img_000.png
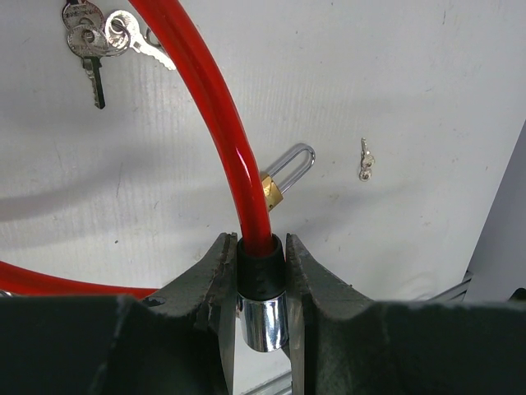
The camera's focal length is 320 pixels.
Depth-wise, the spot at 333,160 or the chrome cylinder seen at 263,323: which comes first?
The chrome cylinder seen at 263,323
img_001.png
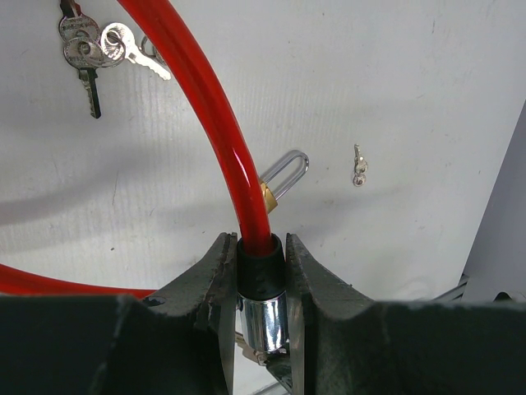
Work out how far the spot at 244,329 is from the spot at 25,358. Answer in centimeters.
13.0 cm
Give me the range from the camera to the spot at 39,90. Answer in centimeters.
17.2 cm
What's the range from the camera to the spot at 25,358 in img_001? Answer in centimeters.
3.1 cm
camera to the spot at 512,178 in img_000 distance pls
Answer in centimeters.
55.1 cm
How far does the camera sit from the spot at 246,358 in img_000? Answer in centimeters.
35.1 cm
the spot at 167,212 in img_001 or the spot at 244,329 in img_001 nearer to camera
The spot at 244,329 in img_001
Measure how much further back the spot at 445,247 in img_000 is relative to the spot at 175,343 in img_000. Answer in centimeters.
47.3 cm
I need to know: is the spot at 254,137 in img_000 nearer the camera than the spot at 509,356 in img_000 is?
No
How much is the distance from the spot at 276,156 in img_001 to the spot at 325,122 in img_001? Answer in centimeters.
5.8 cm
